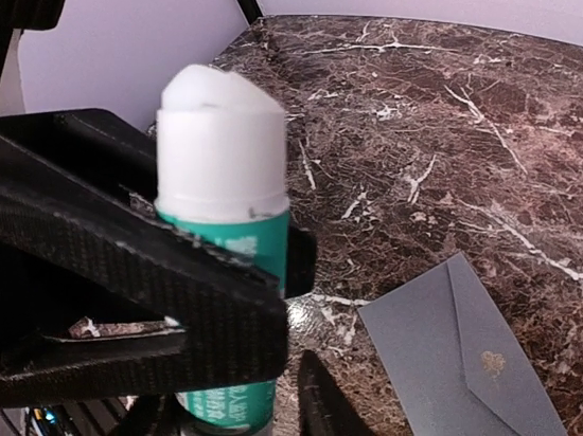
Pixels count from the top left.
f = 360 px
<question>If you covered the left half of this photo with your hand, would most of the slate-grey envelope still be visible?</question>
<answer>Yes</answer>
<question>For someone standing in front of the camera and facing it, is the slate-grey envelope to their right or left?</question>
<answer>Left</answer>
